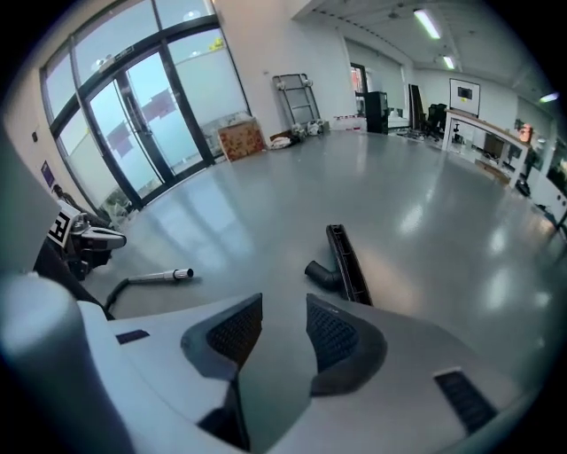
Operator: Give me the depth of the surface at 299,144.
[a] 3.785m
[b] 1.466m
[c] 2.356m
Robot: b
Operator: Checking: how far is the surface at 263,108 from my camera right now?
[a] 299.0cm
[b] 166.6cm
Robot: b
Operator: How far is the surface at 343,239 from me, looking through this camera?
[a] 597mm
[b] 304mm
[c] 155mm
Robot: b
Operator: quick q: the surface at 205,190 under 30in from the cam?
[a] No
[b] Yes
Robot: a
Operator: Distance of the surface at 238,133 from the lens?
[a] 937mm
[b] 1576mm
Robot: b
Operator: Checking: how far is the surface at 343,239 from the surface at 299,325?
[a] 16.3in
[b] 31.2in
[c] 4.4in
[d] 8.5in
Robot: d
